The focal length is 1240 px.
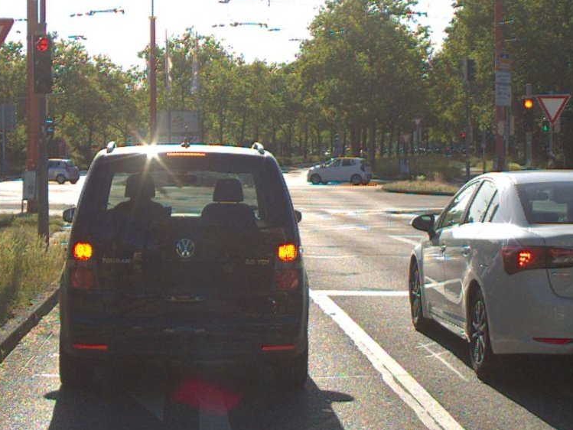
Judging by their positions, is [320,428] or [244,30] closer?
[320,428]

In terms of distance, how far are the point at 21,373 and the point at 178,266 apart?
1.77 metres

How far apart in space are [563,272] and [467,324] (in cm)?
171

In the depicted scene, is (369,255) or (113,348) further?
(369,255)

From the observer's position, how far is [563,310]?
327 inches

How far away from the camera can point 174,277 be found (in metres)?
8.03

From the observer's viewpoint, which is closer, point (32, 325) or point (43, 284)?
point (32, 325)

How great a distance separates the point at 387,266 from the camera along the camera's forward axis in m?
18.8

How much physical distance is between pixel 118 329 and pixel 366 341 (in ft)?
10.9

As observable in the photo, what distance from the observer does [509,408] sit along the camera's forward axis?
8023mm

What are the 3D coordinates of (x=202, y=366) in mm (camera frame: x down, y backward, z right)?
(1057, -9124, -624)

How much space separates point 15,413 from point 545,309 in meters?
3.52

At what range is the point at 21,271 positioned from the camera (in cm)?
1294

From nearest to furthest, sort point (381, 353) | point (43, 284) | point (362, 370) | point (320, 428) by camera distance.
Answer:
1. point (320, 428)
2. point (362, 370)
3. point (381, 353)
4. point (43, 284)

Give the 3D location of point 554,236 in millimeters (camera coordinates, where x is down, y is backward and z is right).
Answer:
(129, -8439, 1786)

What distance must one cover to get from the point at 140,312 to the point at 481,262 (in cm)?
276

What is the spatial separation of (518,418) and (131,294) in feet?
8.16

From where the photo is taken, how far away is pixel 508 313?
872 cm

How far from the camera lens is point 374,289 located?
15.2m

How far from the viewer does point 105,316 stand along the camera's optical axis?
793cm

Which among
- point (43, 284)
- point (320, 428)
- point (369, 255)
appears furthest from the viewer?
point (369, 255)

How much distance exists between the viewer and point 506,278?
8769 mm

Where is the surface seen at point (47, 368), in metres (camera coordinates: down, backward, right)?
(1.09, -9.12, -1.78)
